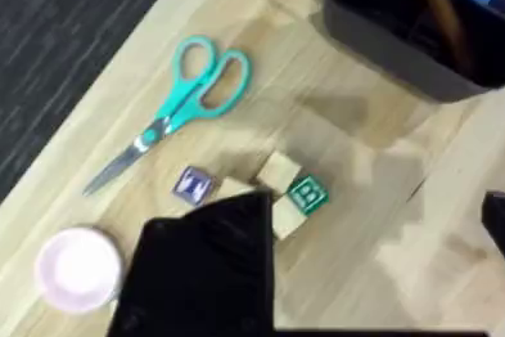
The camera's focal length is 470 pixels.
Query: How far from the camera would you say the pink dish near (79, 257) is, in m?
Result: around 0.457 metres
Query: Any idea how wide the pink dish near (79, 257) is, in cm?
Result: around 8.3 centimetres
